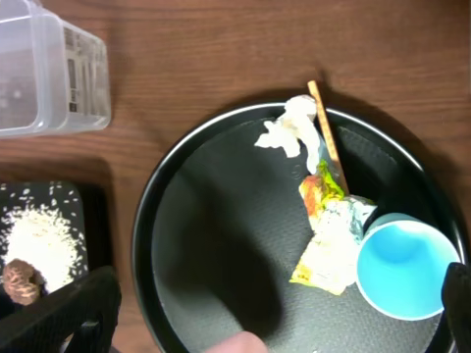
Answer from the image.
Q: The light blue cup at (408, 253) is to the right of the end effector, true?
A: Yes.
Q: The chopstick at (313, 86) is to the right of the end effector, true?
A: Yes.
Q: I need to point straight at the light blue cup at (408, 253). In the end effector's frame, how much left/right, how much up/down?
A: 123 mm right, 126 mm down.
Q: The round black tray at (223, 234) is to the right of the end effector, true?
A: No.
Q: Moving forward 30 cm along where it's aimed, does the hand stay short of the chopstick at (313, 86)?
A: No.
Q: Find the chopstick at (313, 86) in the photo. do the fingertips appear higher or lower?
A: Lower.
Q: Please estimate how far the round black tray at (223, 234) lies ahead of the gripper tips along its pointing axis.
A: Approximately 231 mm.
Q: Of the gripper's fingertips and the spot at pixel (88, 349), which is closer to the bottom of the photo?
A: The spot at pixel (88, 349).
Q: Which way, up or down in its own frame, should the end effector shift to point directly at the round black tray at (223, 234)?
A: Down.
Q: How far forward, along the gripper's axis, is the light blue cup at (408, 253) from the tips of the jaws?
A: Approximately 178 mm.
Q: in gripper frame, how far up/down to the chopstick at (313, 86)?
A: 22 mm up.
